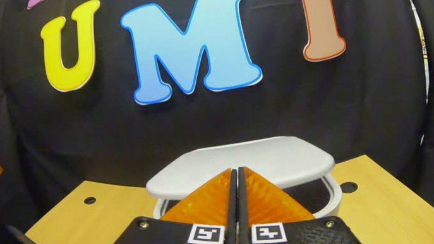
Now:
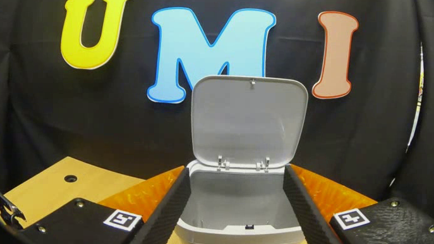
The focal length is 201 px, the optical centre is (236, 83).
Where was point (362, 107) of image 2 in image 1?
[365, 63]
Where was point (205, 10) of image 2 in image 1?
[170, 1]
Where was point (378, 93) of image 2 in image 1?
[376, 45]
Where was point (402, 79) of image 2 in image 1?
[398, 27]
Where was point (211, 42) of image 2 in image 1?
[183, 30]
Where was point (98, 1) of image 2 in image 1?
[68, 22]
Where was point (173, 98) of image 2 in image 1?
[160, 96]
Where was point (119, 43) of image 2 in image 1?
[97, 55]
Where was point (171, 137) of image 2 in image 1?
[170, 137]
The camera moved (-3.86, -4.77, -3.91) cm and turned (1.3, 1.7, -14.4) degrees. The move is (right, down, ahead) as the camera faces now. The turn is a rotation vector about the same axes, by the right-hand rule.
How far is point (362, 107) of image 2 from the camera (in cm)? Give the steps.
Same point in image 1: (365, 63)
Lens distortion: too large to triangulate
Estimated depth ≈ 55.6 cm
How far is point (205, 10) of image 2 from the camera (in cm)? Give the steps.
Same point in image 1: (170, 1)
Lens distortion: too large to triangulate
Estimated depth ≈ 50.8 cm
